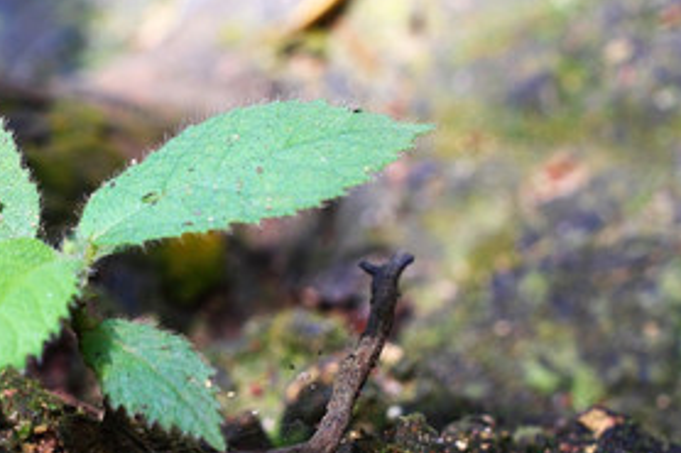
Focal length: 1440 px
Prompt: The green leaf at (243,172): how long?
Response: ~52 mm

